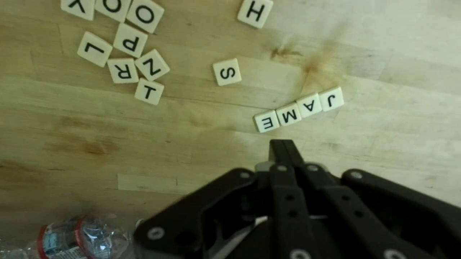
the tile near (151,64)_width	2.0 centimetres
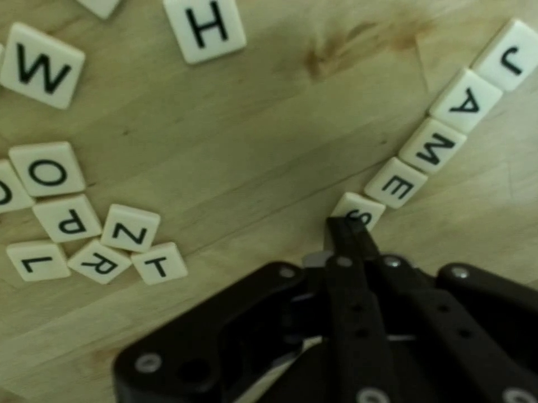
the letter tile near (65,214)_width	2.0 centimetres
